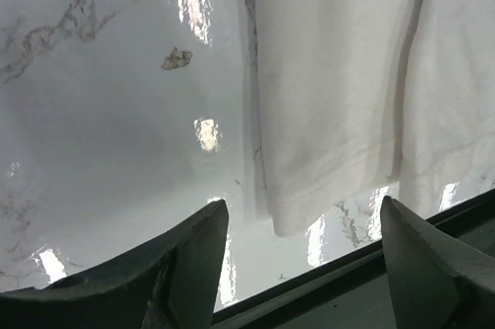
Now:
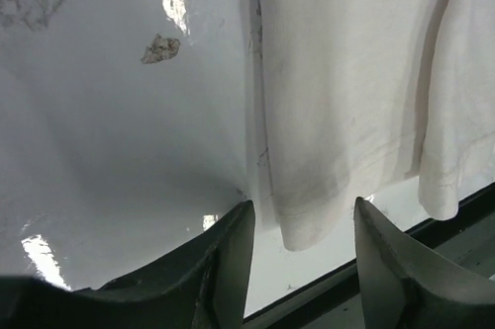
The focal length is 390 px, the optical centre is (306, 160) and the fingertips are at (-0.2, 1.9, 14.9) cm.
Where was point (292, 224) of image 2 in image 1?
[281, 212]
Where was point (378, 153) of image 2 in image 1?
[360, 156]
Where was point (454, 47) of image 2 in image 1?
[424, 66]
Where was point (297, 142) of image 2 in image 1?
[286, 140]
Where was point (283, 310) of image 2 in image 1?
[282, 300]
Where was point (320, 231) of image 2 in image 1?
[306, 220]
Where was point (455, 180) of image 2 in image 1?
[430, 182]
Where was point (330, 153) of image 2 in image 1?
[315, 152]
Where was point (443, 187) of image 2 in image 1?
[417, 187]
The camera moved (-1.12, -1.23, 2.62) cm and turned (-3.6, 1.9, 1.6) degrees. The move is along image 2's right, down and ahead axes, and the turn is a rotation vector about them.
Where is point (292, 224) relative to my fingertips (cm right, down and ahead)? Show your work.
Same point in image 1: (281, 212)
Lens distortion: small
Corrected for the turn = (281, 212) rotated by (3.6, -1.9, -1.6) degrees = (269, 188)
Parallax in y = 188 - 224 = -36 px
Pixels from centre = 188 - 160 = 28 px
Depth = (focal length × move down - pixels from centre × move ahead) / parallax = (390 × (-1.23) - 28 × 2.62) / (-36) = (-479.7 - 73.36) / (-36) = -553.06 / (-36) = 15.4 cm
Right of the camera = (x - centre x) × depth / focal length = (292 - 306) × 15.4 / 390 = -0.6 cm
Down from the camera = (y - centre y) × depth / focal length = (224 - 160) × 15.4 / 390 = 2.5 cm
From the fingertips = (right, down, depth) - fingertips = (-0.6, 2.5, 15.4) - (-0.2, 1.9, 14.9) = (-0.4, 0.6, 0.5) cm
Between the fingers? yes
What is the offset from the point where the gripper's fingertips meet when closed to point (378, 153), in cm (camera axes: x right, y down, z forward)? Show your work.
Same point in image 1: (360, 156)
Lens distortion: small
Corrected for the turn = (360, 156) rotated by (3.6, -1.9, -1.6) degrees = (347, 130)
Parallax in x = 347 - 378 = -31 px
Pixels from centre = 347 - 306 = 41 px
Depth = (focal length × move right - pixels from centre × move ahead) / parallax = (390 × (-1.12) - 41 × 2.62) / (-31) = (-436.8 - 107.42) / (-31) = -544.22 / (-31) = 17.6 cm
Right of the camera = (x - centre x) × depth / focal length = (378 - 306) × 17.6 / 390 = 3.2 cm
Down from the camera = (y - centre y) × depth / focal length = (153 - 160) × 17.6 / 390 = -0.3 cm
From the fingertips = (right, down, depth) - fingertips = (3.2, -0.3, 17.6) - (-0.2, 1.9, 14.9) = (3.4, -2.2, 2.7) cm
Between the fingers? no
